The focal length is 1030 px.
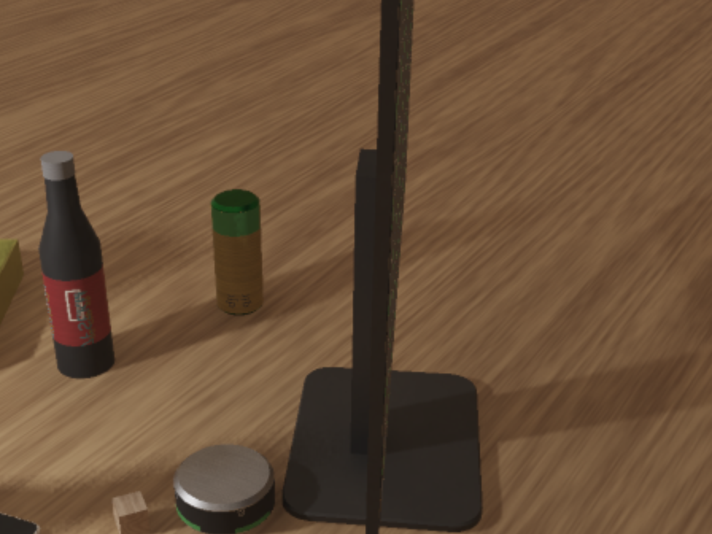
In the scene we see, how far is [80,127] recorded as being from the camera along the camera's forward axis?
1.641 metres

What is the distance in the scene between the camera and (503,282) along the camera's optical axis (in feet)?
3.997

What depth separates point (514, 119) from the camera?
168.2 cm

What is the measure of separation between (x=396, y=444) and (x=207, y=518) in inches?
7.74

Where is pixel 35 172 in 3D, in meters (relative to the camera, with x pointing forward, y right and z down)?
(1.484, -0.470, -0.139)

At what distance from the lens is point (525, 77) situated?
186.9 cm

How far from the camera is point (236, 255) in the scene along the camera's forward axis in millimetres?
1101

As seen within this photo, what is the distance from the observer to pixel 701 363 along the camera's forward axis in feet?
3.534

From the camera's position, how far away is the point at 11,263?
1.165 meters

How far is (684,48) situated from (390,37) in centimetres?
167.9

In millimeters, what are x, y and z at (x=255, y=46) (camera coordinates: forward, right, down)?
(2026, -199, -432)

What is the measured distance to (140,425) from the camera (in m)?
0.964
